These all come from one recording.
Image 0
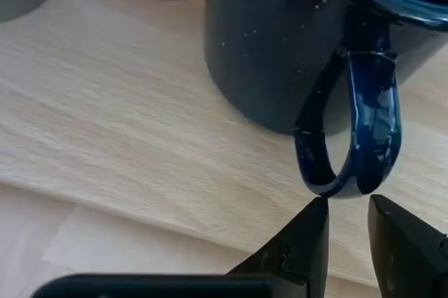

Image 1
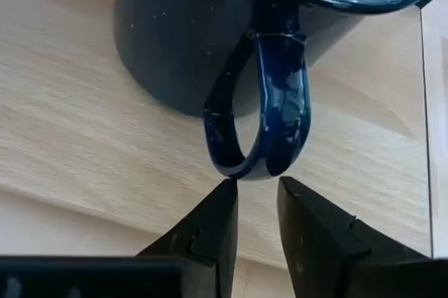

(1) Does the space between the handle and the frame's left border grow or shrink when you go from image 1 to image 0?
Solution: Grow
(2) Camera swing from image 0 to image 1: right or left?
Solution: Right
